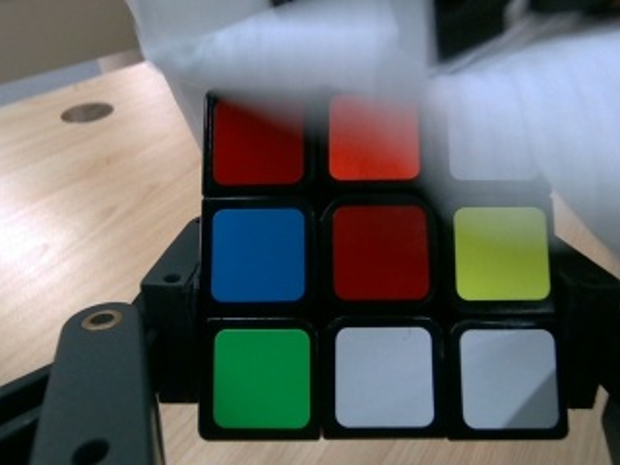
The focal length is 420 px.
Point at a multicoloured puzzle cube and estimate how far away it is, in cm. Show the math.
Position in the image: (380, 281)
Edge pixels: (202, 266), (551, 266)
Size in the image = 551 − 202 = 349 px
Real size ≈ 5.9 cm
Distance = focal length × real size ÷ size in the image = 420 × 5.9 ÷ 349 = 7.1 cm
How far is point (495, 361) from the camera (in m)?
0.07
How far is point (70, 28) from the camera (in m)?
1.47
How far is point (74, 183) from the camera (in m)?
0.32
